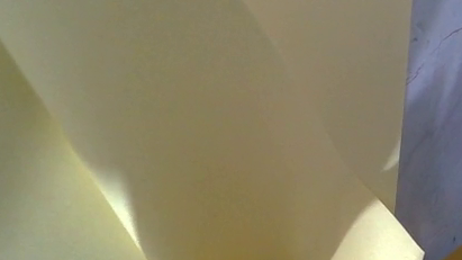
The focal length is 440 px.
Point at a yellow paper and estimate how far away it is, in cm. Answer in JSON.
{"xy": [166, 87], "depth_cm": 6.1}
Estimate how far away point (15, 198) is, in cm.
5.3
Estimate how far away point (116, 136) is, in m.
0.06
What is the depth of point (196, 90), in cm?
6.4
